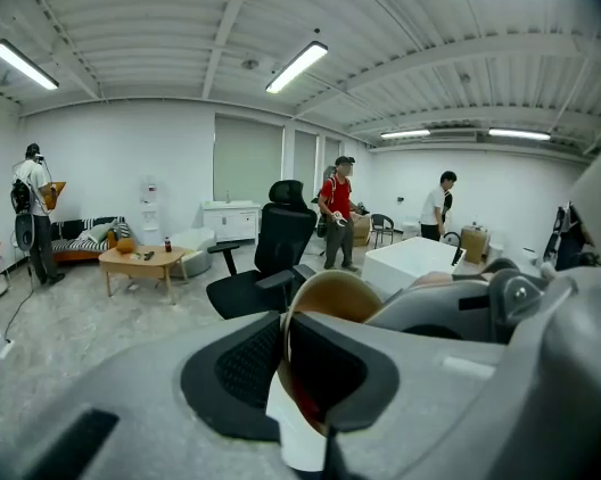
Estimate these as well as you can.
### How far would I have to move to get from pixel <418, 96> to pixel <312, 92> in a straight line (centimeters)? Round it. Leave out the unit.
187

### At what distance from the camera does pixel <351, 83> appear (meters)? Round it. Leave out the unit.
1.96

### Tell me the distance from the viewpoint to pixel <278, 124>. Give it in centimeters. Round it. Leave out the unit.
328

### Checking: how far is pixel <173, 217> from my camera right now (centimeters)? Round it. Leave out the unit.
256

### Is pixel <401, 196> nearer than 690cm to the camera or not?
yes

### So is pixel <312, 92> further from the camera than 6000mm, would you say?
no

